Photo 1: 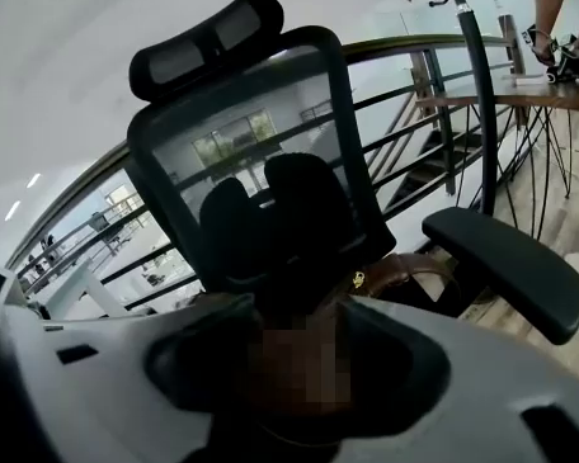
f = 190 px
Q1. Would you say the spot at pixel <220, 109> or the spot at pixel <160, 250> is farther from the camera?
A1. The spot at pixel <160, 250>

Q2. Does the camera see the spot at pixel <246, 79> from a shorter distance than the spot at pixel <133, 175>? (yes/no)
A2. Yes

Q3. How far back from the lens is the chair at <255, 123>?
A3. 33.6cm

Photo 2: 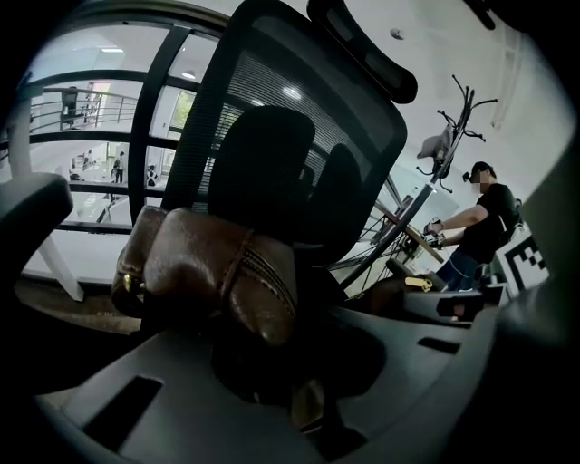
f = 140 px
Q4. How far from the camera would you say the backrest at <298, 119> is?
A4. 18.6cm

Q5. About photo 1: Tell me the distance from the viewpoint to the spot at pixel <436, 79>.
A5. 60.8cm

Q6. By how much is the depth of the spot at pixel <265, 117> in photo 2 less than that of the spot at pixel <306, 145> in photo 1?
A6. 17.7cm

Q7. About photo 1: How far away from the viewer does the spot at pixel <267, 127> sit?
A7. 33.7cm

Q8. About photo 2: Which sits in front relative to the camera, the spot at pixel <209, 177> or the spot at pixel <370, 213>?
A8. The spot at pixel <209, 177>

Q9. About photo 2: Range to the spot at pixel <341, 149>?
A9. 24.5cm

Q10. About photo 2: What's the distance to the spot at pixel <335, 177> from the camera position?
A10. 26.7cm

